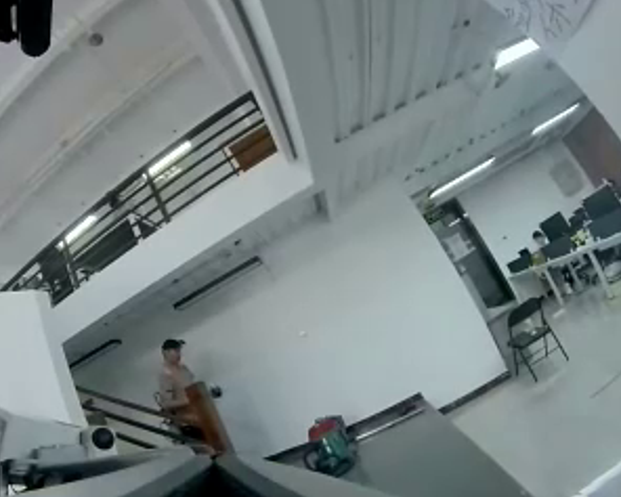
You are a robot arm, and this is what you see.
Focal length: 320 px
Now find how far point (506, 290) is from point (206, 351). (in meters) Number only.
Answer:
5.66
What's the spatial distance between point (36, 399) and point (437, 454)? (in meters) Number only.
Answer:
2.73
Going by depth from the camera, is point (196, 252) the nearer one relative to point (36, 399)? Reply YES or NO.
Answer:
NO.
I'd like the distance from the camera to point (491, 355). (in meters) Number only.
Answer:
3.57
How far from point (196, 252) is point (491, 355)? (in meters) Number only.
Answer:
3.53
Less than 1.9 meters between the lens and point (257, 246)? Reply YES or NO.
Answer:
NO.
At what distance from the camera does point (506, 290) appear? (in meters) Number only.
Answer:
6.04
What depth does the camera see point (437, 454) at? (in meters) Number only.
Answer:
2.13
